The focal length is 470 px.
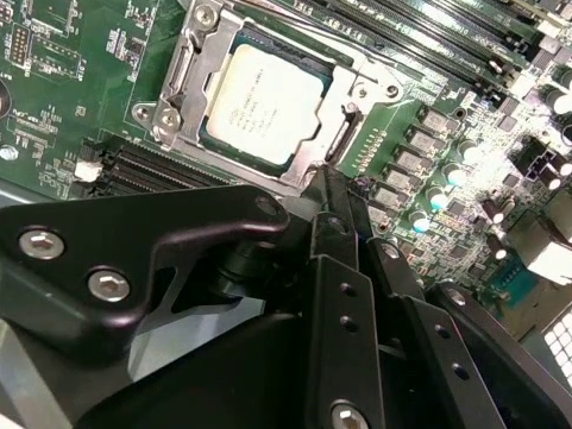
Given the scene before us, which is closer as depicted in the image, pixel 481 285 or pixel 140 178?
pixel 140 178

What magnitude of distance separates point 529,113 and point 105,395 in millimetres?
202

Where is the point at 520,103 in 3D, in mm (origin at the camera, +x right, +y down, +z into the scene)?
(101, -48, 200)

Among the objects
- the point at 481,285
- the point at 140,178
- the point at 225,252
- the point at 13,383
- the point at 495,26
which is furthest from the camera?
the point at 481,285

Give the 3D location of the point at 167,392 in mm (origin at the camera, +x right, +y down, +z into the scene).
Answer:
(-16, 24, 64)

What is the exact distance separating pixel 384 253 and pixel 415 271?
13.4cm

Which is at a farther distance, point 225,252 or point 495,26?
point 495,26

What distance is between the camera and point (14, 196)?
23.0cm

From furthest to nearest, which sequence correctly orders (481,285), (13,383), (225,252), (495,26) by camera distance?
(481,285), (495,26), (225,252), (13,383)

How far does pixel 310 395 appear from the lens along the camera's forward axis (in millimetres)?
65

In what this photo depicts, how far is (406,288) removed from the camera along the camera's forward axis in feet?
0.361

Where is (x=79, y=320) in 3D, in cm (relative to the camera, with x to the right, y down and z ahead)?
(-2.8, 1.5, 6.5)

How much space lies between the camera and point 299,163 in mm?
211

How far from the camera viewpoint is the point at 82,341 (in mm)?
67

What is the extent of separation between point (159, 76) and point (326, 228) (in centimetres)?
12.3

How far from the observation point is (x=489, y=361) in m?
0.101

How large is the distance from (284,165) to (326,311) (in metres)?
0.138

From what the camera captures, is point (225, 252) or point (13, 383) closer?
point (13, 383)

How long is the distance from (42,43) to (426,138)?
0.546 feet

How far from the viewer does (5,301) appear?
6.8 cm

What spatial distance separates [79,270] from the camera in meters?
0.070

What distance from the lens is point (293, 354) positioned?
3.12 inches

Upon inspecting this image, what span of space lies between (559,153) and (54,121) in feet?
0.747
